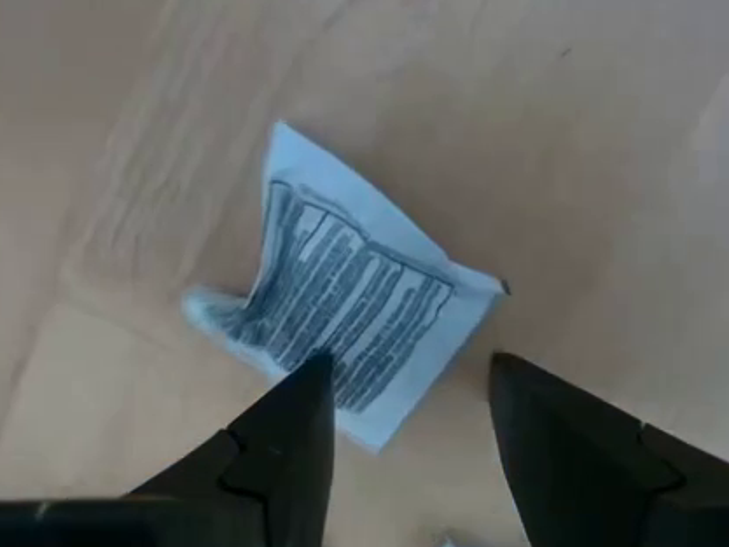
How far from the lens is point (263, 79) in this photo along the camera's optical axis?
0.332ft

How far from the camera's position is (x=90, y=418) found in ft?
0.401

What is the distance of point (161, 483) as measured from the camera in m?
0.061

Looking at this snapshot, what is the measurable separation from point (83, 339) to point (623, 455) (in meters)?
0.104

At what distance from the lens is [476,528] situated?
11.5 centimetres

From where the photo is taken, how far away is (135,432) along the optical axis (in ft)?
0.398

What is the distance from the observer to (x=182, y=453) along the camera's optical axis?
0.121m

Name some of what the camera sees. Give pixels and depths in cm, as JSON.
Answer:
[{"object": "white square packet", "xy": [350, 301], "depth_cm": 10.2}]

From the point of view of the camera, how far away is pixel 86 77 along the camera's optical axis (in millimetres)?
105

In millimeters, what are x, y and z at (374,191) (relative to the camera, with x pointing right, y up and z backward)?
(2, 14, -94)

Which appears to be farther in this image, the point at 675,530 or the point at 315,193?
the point at 315,193

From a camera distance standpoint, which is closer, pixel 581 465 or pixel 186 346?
pixel 581 465

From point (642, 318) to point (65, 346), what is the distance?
115 mm

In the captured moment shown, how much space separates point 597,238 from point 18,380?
0.123m

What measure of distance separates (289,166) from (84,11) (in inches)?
1.94

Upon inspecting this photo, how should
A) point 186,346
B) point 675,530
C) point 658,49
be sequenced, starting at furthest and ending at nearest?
1. point 186,346
2. point 658,49
3. point 675,530

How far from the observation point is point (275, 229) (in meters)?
0.101

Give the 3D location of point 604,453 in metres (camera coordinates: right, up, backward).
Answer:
(0.028, -0.021, -0.066)
